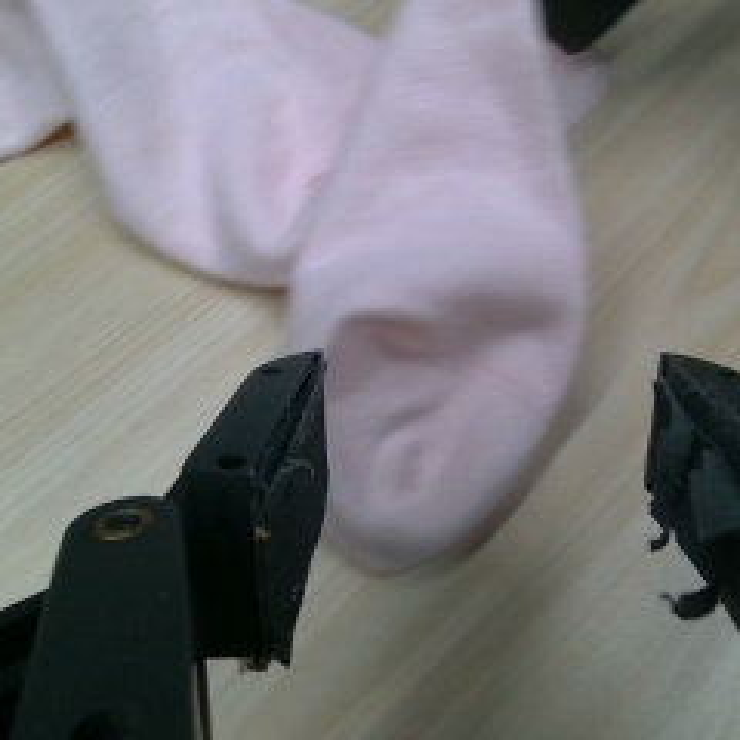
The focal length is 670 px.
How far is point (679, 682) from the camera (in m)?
0.122
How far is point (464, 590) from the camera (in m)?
0.130
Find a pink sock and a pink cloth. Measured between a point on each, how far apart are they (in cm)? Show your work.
Pink sock: at (439, 300), depth ≈ 12.8 cm
Pink cloth: at (251, 109), depth ≈ 17.3 cm
Offset across the image ≈ 7.3 cm
Depth offset = 17.3 − 12.8 = 4.5 cm
Total distance = √(offset across the image² + depth offset²) = √(7.3² + 4.5²) = 8.6 cm
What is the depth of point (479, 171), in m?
0.138
